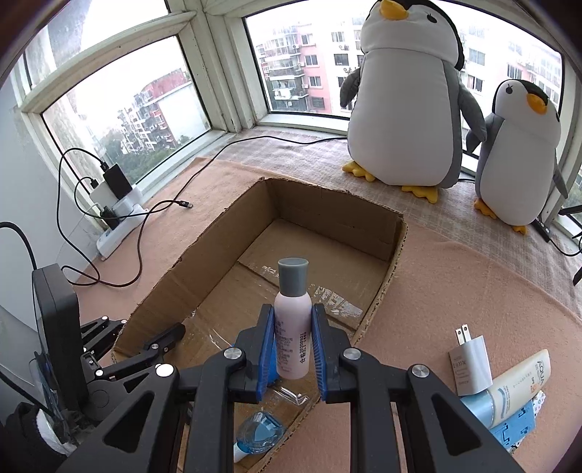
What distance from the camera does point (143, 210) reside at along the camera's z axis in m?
0.369

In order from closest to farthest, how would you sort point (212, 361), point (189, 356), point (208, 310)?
1. point (212, 361)
2. point (189, 356)
3. point (208, 310)

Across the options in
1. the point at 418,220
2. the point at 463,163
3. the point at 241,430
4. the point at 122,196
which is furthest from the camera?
the point at 122,196

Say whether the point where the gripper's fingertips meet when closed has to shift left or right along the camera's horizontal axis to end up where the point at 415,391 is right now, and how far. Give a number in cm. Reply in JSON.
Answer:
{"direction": "right", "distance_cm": 3.9}

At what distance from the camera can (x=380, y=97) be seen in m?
0.213

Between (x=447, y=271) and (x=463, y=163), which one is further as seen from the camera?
(x=463, y=163)

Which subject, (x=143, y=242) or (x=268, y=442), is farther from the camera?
(x=143, y=242)

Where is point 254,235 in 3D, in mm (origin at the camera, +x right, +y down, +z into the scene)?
(-45, -21, 268)

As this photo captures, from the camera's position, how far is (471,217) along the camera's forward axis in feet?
0.779

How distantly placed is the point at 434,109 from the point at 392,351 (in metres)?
0.268

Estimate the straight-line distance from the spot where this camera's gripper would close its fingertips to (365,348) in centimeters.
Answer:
9.2

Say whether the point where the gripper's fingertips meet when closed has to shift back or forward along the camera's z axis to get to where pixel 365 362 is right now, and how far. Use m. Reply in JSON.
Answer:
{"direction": "back", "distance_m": 0.056}

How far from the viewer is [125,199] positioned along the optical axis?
32.9 centimetres

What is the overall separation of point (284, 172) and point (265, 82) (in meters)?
0.305

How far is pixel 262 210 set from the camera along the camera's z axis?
26.2 cm

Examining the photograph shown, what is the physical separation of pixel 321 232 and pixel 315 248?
2.1 centimetres

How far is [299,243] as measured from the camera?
254mm

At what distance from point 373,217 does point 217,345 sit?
19.1cm

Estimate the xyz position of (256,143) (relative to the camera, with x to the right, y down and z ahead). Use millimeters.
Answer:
(-78, -241, 451)

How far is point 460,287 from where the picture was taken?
0.188 metres

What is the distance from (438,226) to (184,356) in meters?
0.330

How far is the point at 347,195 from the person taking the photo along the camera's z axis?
0.649 ft

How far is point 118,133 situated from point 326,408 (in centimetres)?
59.4

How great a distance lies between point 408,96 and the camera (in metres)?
0.189

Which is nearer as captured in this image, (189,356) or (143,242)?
(189,356)

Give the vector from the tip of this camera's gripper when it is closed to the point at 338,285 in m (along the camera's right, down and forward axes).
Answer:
(0.044, -0.005, 0.084)

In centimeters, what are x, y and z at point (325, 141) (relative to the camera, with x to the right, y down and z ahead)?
(6.5, -22.2, 40.6)
